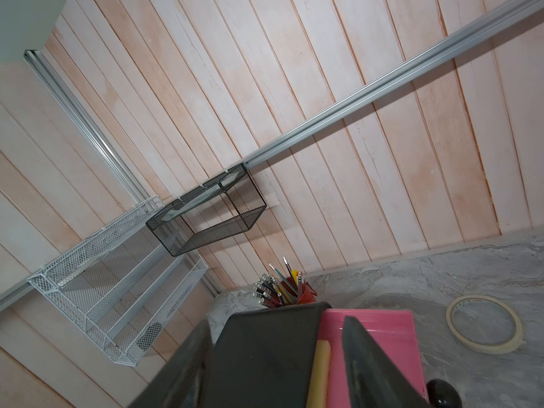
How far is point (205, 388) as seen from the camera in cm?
8.7

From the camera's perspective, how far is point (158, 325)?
67.7 centimetres

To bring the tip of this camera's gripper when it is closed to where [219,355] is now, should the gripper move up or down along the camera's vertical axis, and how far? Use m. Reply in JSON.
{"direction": "down", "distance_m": 0.180}

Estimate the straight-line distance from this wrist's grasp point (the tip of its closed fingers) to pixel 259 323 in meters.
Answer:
0.317

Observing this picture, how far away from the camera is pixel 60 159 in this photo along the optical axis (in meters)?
0.711

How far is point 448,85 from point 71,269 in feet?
2.907

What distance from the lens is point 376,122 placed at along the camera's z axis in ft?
1.575

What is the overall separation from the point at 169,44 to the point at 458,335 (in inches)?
33.12

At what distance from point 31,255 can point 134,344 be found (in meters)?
0.337

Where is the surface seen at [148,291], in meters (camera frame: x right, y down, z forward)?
(-0.367, 0.242, 0.696)

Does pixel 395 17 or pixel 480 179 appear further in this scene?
pixel 480 179

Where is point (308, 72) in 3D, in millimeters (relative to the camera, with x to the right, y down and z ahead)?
(80, -267, 490)

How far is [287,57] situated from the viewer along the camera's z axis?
0.493 meters

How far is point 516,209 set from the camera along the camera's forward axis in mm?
440

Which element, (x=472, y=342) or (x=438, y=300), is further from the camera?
(x=438, y=300)

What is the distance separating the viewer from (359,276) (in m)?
0.595

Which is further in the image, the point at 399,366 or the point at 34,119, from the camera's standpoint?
the point at 34,119

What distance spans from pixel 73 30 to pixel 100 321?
2.491 ft

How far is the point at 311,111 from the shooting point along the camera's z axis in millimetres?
524

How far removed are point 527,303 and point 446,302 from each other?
0.109 meters

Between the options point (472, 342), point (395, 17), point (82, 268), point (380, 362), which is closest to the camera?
point (380, 362)

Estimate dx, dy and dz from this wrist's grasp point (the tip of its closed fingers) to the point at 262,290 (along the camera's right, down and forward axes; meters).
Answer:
(-0.022, 0.114, 0.369)

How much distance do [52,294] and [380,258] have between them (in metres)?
0.807

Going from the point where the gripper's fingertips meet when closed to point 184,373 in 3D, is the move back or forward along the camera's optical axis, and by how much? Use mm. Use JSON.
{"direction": "back", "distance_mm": 25}

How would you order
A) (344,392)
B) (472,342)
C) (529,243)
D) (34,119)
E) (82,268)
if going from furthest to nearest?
(34,119)
(82,268)
(529,243)
(472,342)
(344,392)

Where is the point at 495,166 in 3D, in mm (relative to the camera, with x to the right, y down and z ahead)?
(435, -68, 426)

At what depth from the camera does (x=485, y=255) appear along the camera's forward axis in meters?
0.450
